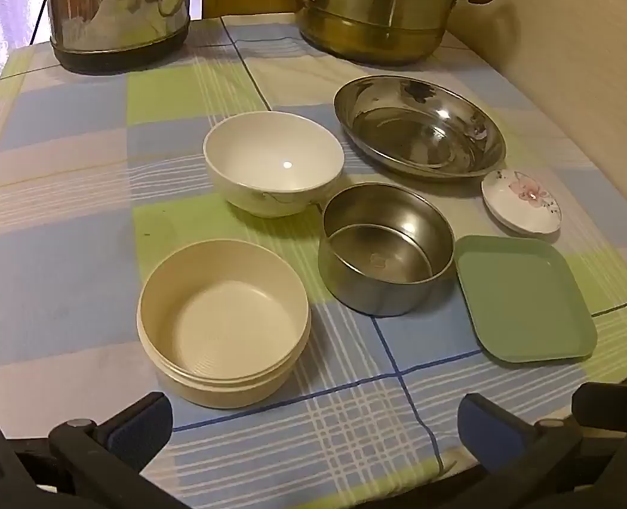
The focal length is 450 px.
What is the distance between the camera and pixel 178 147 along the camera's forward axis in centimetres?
46.1

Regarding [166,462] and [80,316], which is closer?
[166,462]

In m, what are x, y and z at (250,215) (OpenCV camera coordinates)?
(-0.058, -0.037, 0.408)

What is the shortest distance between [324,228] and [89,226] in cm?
21.5

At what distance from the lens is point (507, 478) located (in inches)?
2.66

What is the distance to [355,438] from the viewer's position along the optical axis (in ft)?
0.933

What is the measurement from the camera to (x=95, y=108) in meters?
0.497

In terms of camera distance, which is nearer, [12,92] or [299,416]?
[299,416]

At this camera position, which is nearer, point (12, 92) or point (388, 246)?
point (388, 246)

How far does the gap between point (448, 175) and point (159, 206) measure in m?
0.287

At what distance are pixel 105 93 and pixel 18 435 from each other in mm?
445

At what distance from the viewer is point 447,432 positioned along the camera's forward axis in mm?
294

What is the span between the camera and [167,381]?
292 millimetres

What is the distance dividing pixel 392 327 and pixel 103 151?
0.354 metres

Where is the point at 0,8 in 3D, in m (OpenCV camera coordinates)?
(-1.095, -0.899, 1.093)

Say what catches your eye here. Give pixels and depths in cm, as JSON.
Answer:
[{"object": "white ceramic bowl", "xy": [274, 162], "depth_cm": 42.1}]

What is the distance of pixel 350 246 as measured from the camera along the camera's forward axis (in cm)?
39.1

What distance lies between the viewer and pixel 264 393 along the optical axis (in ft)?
0.913
